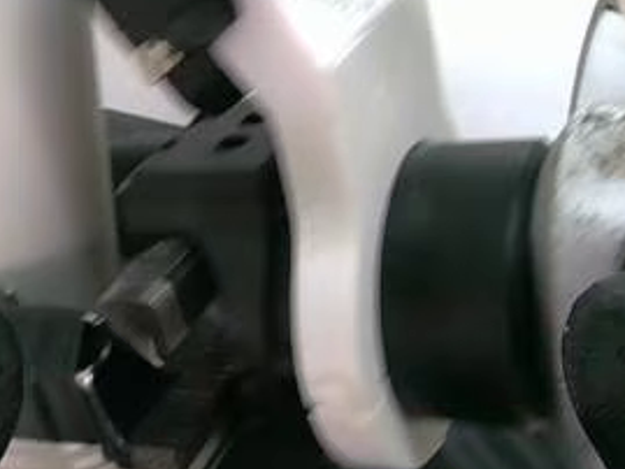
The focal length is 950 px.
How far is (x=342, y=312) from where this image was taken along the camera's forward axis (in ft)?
0.430

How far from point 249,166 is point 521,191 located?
38mm

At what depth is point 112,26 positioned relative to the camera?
123 mm

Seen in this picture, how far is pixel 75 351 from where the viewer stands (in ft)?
0.468

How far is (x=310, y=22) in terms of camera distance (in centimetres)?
11.7

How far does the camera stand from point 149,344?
0.451 feet

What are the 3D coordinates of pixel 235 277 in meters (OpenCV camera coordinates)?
(-0.012, 0.006, 0.142)

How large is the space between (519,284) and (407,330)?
1.7 centimetres

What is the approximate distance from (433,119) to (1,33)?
7.0 cm

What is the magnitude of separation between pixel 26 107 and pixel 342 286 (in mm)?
63

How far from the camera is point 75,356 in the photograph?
0.470ft

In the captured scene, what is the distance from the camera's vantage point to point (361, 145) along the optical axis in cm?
12.7

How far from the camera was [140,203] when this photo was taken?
0.147 m

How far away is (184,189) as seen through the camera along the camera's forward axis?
14.2 cm

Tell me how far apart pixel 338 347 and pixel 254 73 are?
0.040 meters

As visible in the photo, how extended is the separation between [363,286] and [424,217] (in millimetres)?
13

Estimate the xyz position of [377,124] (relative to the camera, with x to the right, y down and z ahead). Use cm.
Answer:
(0.9, -1.5, 13.1)

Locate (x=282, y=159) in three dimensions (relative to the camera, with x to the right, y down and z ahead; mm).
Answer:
(-4, -10, 125)
